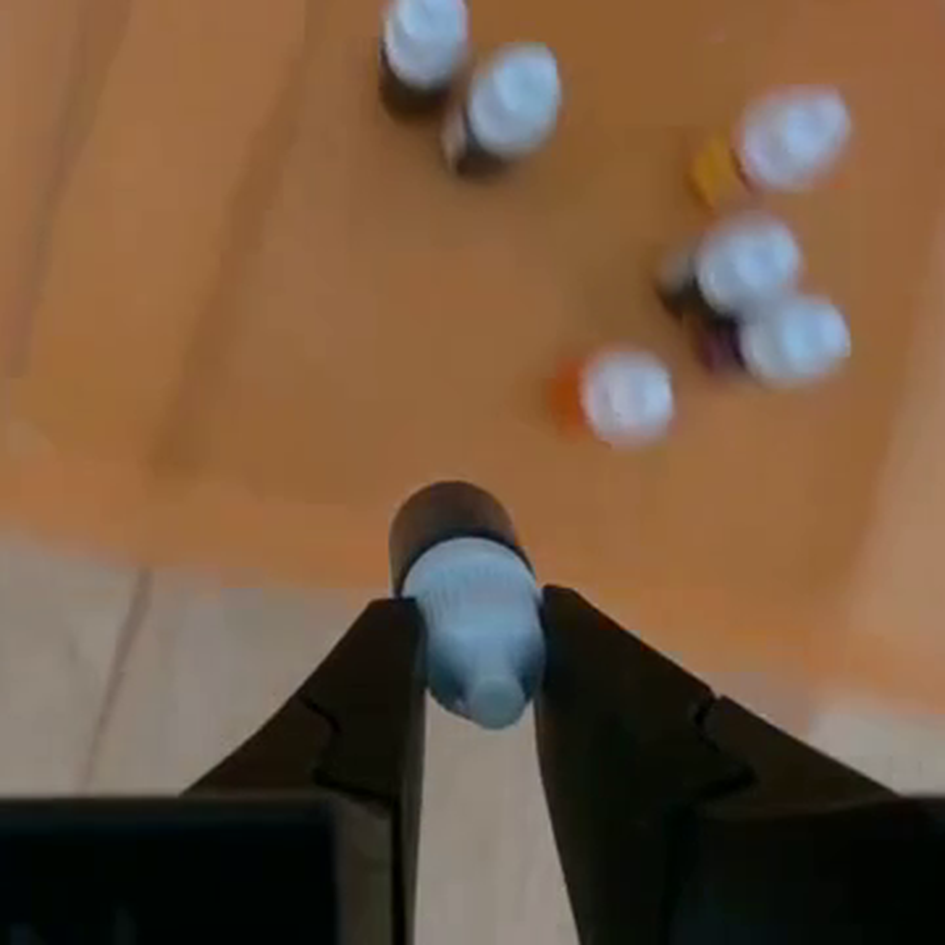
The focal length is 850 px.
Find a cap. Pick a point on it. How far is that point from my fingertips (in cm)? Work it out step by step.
Where the fingertips would meet: at (475, 624), depth ≈ 10.9 cm
Cap: at (794, 129), depth ≈ 18.1 cm
Forward = object depth − fingertip depth = 18.1 − 10.9 = 7.2 cm
Right of the fingertips ≈ 7.6 cm
Down from the fingertips ≈ -9.3 cm
Total distance = √(forward² + right² + down²) = √(7.2² + 7.6² + (-9.3)²) = 14.0 cm
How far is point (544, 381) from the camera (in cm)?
22.2
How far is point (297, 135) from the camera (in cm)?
21.2
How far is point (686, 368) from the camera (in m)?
0.23
